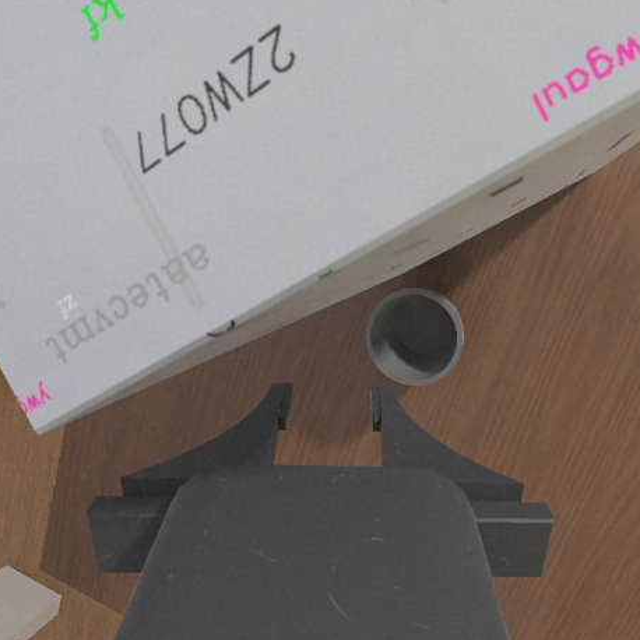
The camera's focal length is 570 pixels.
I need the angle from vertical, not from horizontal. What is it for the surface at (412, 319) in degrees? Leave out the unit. 90
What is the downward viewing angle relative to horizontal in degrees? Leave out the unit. 67
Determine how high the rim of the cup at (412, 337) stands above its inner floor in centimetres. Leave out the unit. 3.2
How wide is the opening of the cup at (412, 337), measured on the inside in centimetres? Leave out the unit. 4.2
